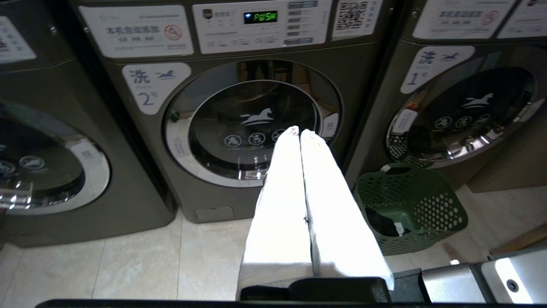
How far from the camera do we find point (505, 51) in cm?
72.4

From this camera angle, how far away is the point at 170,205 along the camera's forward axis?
1.225 m

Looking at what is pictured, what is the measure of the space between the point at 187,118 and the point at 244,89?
18.1cm

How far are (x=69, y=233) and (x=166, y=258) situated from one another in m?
0.397

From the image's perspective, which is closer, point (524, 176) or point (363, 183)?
point (363, 183)

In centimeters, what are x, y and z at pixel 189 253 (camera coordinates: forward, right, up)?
(119.7, -35.8, -41.2)

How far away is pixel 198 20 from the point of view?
21.83 inches

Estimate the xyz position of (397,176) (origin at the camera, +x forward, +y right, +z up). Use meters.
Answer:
(1.136, 0.504, -0.077)

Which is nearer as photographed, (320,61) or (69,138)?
(320,61)

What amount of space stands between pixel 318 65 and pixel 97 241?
1.181m

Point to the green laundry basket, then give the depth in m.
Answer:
[410,205], 1.291 m

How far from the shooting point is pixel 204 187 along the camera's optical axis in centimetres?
104.0

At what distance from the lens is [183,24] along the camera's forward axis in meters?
0.556

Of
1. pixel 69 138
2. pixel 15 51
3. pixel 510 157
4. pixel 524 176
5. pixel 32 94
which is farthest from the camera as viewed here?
pixel 524 176

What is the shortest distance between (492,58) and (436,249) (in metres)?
0.878

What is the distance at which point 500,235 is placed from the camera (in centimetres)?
130.4

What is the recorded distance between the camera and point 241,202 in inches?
45.99

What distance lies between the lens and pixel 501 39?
687 millimetres
